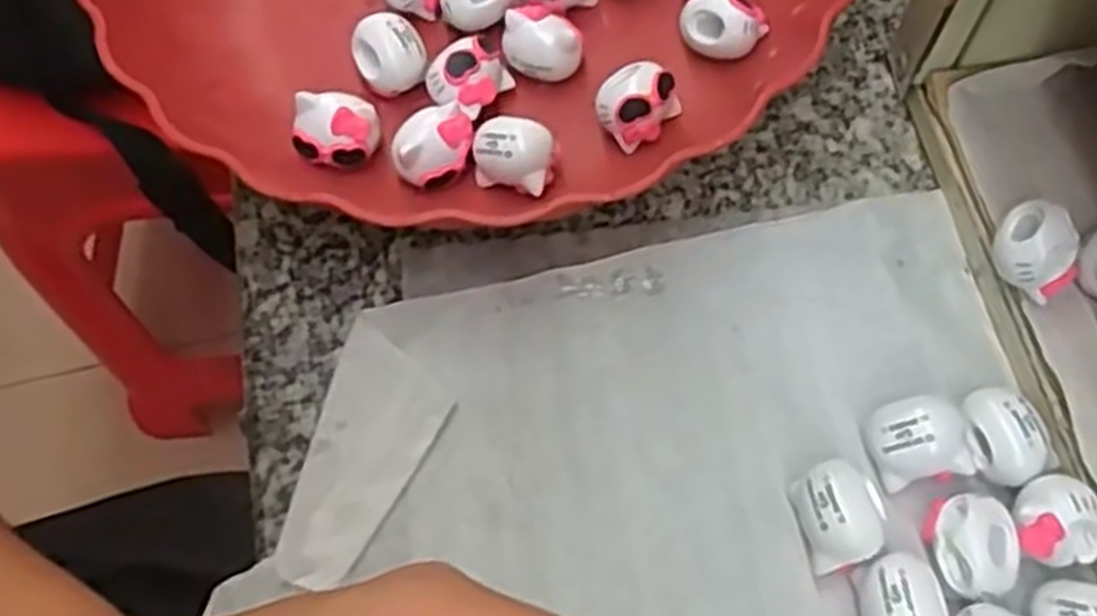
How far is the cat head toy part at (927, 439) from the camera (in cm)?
26.8
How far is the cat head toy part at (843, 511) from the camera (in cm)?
26.1
